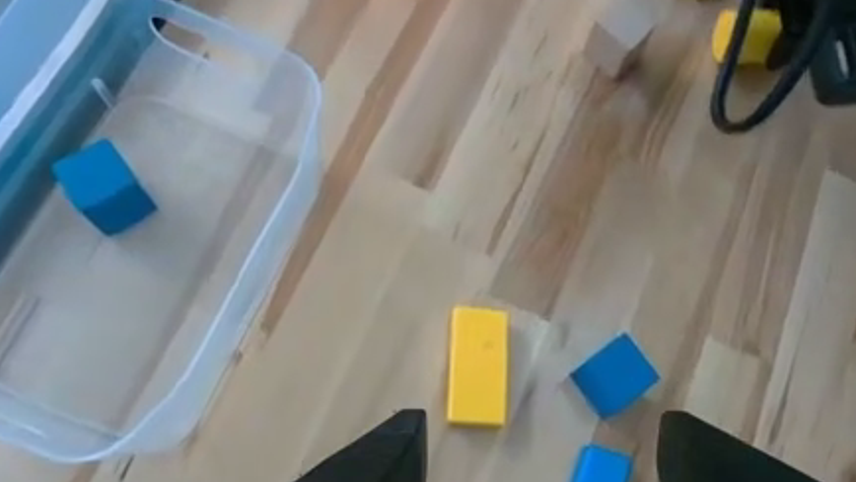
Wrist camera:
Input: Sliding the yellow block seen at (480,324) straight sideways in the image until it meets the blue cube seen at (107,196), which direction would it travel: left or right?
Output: left
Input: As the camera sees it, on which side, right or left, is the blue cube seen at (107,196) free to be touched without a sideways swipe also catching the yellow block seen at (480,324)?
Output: left
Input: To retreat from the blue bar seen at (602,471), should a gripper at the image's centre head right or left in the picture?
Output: left
